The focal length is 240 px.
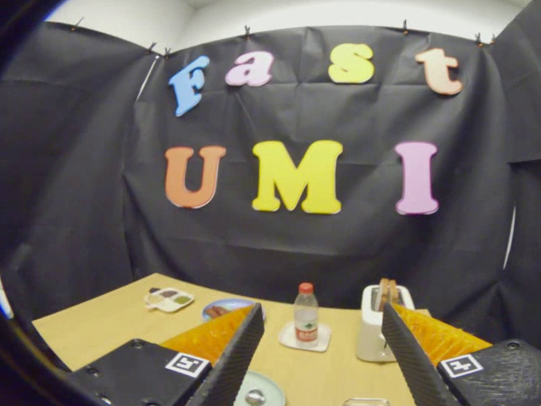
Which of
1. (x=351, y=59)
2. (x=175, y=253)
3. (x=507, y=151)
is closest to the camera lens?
(x=507, y=151)

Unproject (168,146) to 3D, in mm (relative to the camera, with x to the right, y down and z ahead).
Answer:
(-523, -312, 1107)

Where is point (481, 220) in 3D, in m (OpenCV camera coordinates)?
(0.762, 0.082, 0.646)

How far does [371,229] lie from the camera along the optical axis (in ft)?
2.71

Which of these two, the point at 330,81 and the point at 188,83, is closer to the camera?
the point at 330,81

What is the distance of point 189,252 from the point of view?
1.06 metres

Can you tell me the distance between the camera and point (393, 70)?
0.79 meters

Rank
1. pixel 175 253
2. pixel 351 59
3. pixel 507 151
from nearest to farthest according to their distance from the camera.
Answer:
pixel 507 151, pixel 351 59, pixel 175 253

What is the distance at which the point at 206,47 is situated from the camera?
3.485 ft

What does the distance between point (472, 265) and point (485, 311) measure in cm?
25.8

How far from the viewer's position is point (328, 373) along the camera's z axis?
413 mm

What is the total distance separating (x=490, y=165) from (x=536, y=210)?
28.3cm

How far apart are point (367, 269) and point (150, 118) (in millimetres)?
1362

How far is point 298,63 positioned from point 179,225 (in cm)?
98.4

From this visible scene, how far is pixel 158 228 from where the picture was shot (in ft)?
3.61

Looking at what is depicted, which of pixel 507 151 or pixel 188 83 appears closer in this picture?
pixel 507 151

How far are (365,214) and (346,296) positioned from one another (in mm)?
383

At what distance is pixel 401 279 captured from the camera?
79.3 centimetres

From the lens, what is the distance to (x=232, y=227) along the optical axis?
3.301 ft

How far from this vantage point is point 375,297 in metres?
0.53

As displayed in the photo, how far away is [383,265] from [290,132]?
2.284 ft

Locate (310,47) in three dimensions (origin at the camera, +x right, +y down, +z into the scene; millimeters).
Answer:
(131, -823, 891)

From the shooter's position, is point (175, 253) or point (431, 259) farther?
point (175, 253)
